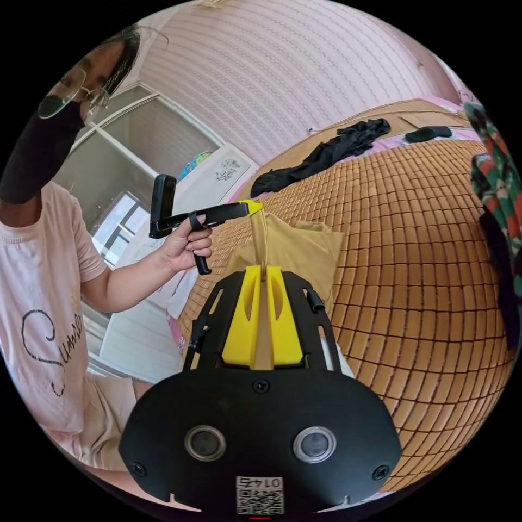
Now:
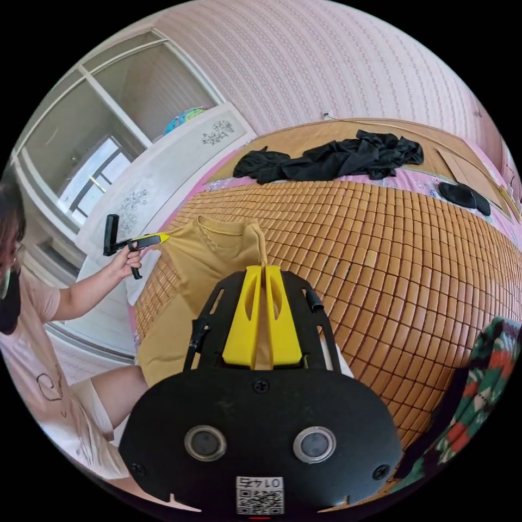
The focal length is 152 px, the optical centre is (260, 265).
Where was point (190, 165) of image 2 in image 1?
[210, 200]
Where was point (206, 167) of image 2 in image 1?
[225, 200]
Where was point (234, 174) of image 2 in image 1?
[252, 195]
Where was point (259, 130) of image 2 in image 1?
[260, 161]
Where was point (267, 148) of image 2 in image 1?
[273, 169]
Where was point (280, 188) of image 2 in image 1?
[293, 188]
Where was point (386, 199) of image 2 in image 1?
[371, 161]
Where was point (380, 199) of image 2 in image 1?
[367, 163]
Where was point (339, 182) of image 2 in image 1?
[335, 166]
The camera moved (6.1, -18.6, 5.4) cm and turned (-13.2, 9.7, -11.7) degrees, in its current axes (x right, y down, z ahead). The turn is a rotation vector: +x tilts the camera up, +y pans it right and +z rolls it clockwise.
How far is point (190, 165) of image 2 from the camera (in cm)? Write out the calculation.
Match in image 1: (210, 200)
Lens distortion: too large to triangulate
Depth by eye ≈ 99.7 cm
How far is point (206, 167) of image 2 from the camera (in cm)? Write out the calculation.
Match in image 1: (225, 200)
Lens distortion: too large to triangulate
Depth by eye ≈ 108.9 cm
